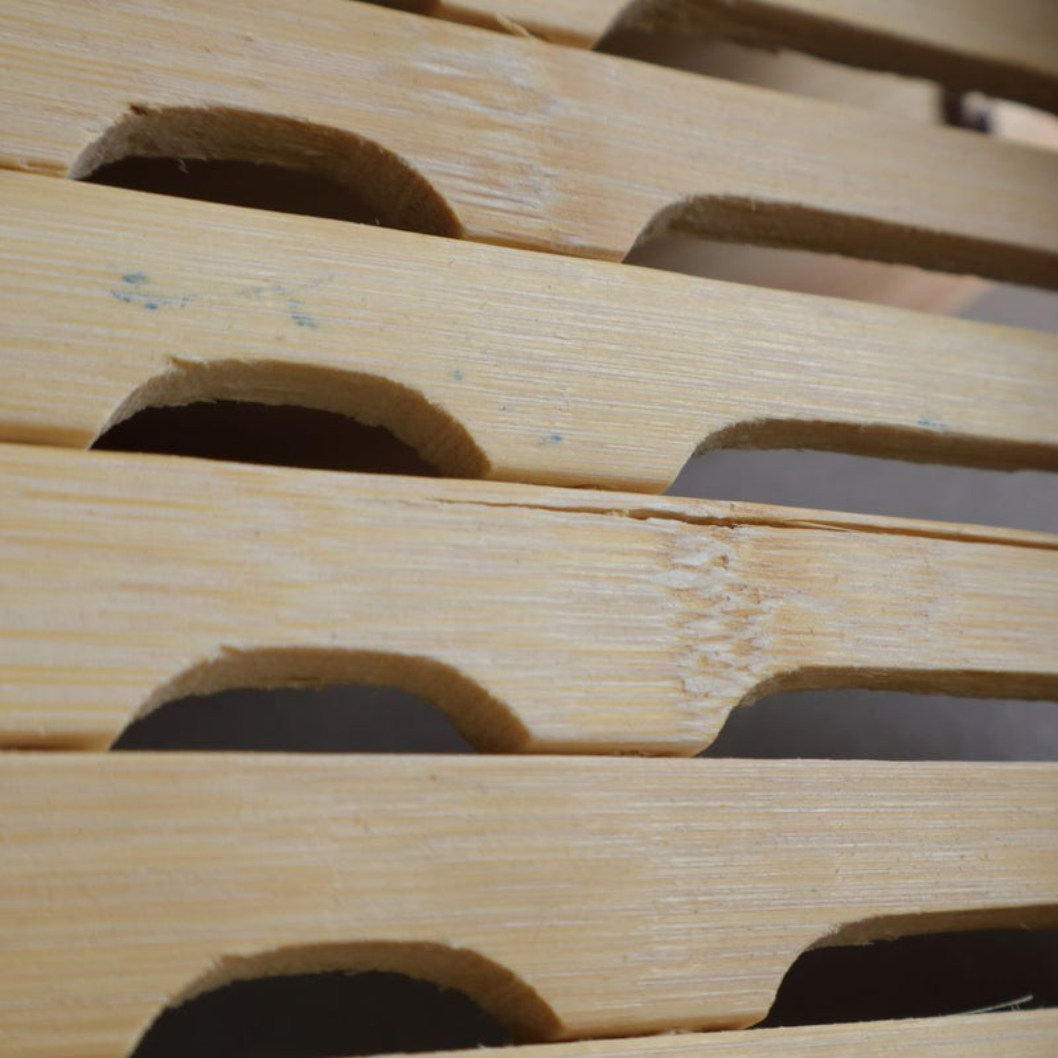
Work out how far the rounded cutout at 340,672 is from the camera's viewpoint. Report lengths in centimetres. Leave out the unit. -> 14.6
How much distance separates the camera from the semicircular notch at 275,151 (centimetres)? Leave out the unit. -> 16.0
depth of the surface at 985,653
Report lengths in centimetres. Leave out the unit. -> 16.6
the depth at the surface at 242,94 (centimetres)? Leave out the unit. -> 15.5
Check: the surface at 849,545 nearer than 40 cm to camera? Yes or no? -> yes
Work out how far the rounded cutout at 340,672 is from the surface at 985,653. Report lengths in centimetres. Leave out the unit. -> 6.1
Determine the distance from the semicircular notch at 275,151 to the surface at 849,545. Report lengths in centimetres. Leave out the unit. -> 6.2
